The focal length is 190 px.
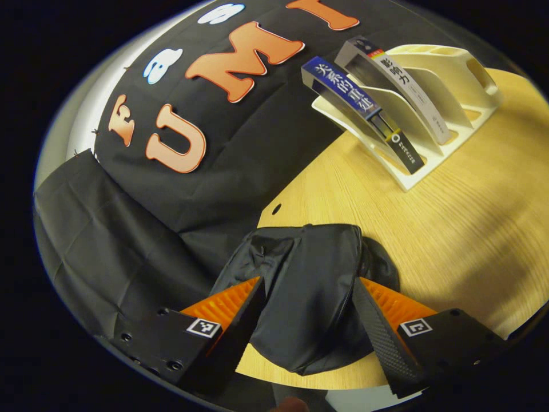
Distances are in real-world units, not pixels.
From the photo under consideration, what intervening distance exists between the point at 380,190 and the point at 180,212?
897 millimetres

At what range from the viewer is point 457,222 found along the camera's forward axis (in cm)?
12.9

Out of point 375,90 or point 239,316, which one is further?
point 375,90

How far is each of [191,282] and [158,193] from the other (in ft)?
1.75

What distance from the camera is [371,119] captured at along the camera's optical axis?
19.9cm

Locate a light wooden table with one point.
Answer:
(490, 229)

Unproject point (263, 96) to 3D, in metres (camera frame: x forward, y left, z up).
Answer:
(0.538, 0.056, 0.432)

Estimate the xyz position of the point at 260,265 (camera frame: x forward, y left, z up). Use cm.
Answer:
(36.8, 3.3, -14.1)

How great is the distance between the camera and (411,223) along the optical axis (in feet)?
0.63

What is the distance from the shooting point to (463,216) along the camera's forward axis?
123 millimetres

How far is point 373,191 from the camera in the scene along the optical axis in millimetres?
303

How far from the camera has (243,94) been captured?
0.52 meters

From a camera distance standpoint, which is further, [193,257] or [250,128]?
[193,257]

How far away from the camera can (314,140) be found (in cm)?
62.9

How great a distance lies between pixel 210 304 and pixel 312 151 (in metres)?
0.67

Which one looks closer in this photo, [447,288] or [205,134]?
[447,288]

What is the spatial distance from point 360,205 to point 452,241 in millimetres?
195

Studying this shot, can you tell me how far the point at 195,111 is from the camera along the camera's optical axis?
0.58 m
